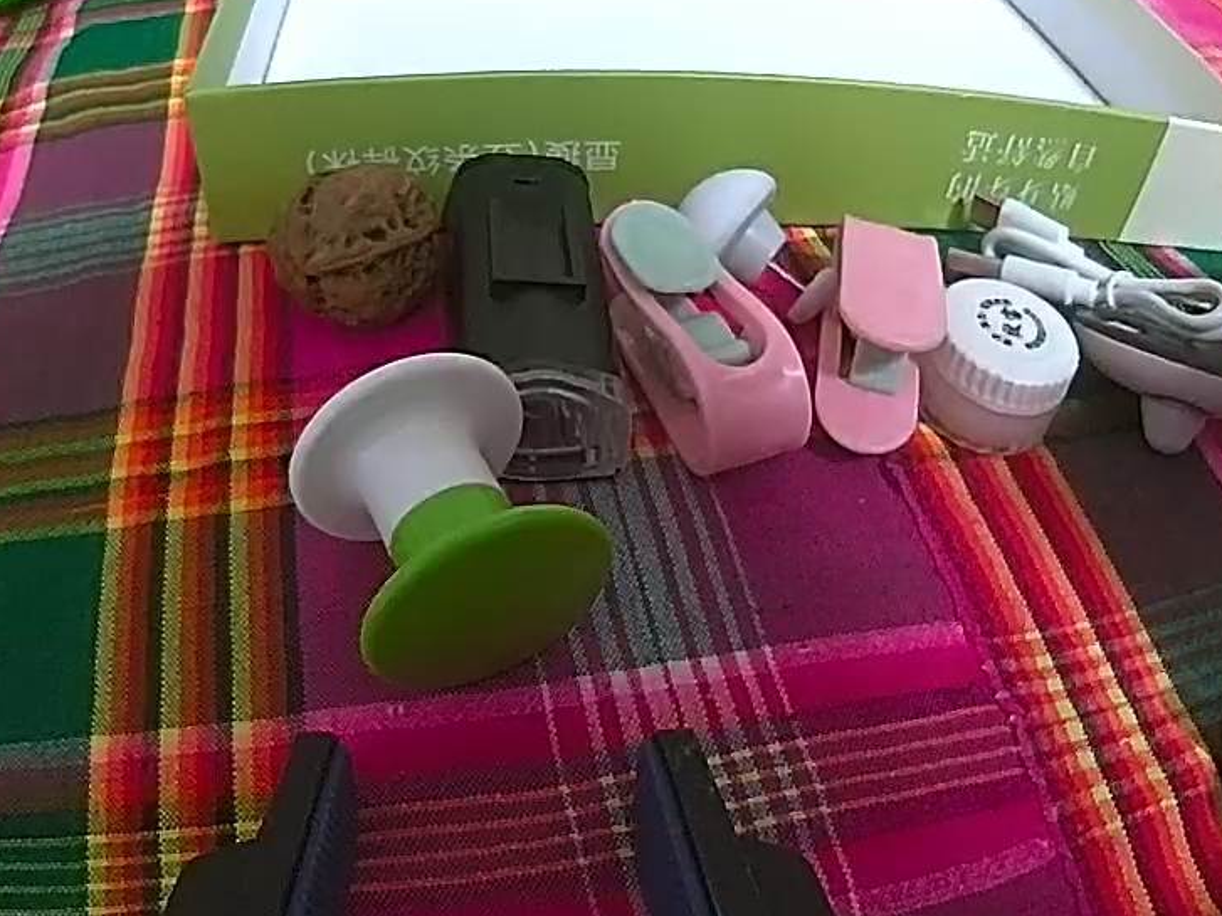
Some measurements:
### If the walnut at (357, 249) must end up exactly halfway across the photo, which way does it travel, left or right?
Right

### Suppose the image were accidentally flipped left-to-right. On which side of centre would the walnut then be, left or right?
Right

